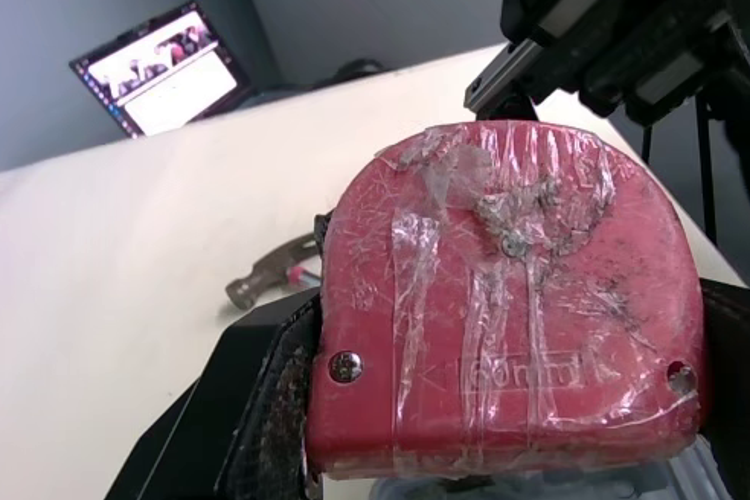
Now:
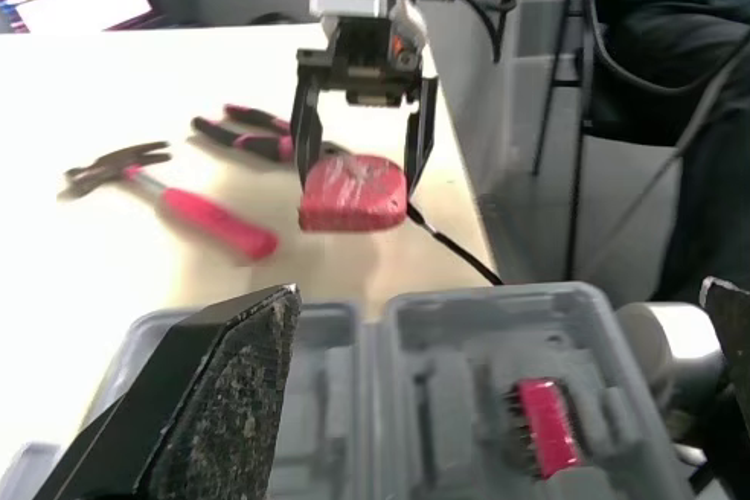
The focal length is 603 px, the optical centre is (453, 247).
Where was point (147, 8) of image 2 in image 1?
[233, 83]
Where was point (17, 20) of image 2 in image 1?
[127, 119]
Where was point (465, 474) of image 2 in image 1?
out of view
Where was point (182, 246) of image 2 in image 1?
hidden
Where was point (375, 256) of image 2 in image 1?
hidden
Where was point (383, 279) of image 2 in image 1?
hidden
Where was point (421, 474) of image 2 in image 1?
out of view
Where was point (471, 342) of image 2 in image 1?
out of view
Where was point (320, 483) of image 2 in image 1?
out of view
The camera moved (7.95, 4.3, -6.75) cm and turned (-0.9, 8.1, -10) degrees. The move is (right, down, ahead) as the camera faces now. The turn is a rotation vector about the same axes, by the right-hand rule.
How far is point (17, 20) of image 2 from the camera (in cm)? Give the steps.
Same point in image 1: (127, 119)
Lens distortion: too large to triangulate
Depth ~ 91.4 cm
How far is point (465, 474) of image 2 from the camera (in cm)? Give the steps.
Same point in image 1: out of view, so can't triangulate
Depth ~ 24.2 cm
